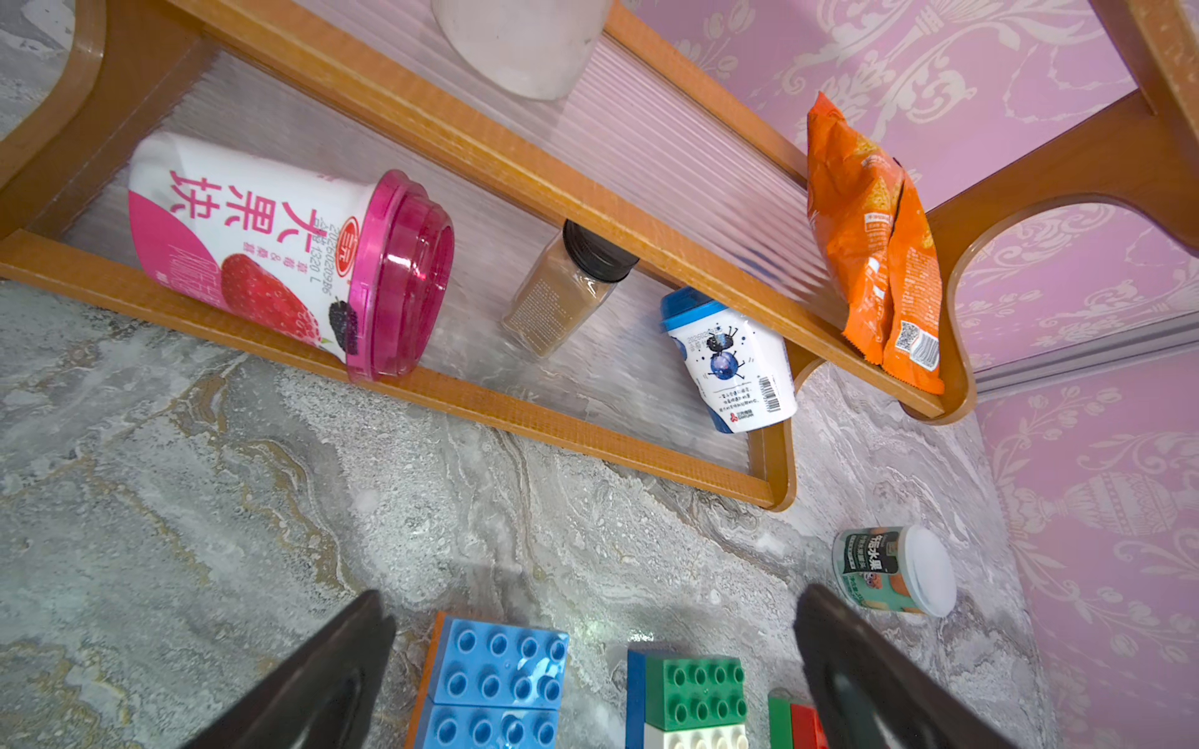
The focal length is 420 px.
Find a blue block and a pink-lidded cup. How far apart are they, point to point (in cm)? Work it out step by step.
Blue block: at (497, 666), depth ≈ 20.4 cm
Pink-lidded cup: at (322, 256), depth ≈ 17.6 cm
Gap in the image plane ≈ 19.1 cm
Depth gap = 20.4 - 17.6 = 2.8 cm
Distance = √(gap in the image plane² + depth gap²) = √(19.1² + 2.8²) = 19.3 cm
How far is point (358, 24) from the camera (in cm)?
14.4
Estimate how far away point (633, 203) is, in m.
0.19
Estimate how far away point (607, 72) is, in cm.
21.3
